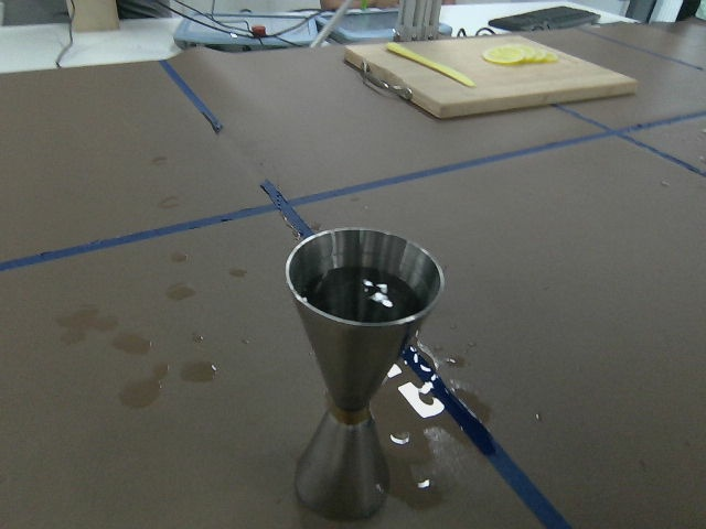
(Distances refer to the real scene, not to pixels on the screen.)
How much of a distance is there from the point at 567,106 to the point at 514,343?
44.4cm

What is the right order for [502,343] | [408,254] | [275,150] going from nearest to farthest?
[408,254]
[502,343]
[275,150]

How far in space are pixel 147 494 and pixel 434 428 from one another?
132 millimetres

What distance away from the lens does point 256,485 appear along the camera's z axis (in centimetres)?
22.2

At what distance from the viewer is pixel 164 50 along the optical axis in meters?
1.043

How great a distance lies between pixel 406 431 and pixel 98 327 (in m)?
0.180

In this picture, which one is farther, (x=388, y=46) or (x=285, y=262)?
(x=388, y=46)

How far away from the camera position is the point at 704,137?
58.5cm

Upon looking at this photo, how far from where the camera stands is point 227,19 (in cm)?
114.0

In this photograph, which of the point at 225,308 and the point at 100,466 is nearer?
the point at 100,466

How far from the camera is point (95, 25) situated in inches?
43.80

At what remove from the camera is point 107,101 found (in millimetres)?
545

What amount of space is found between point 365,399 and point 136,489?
109 mm

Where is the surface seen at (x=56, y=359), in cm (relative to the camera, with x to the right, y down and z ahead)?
(-15.5, 4.8, 26.8)

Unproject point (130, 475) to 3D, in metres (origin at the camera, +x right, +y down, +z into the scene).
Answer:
(-0.096, 0.090, 0.222)

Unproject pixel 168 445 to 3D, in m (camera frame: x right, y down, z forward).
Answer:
(-0.085, 0.082, 0.234)

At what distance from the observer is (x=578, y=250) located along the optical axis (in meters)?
0.383

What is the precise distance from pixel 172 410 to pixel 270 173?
9.74 inches

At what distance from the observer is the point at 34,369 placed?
26.2 centimetres

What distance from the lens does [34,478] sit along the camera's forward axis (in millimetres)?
217

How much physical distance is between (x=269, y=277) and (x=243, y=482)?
0.463 feet

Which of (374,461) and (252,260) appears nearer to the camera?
(374,461)

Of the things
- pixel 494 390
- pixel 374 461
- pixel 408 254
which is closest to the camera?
pixel 408 254
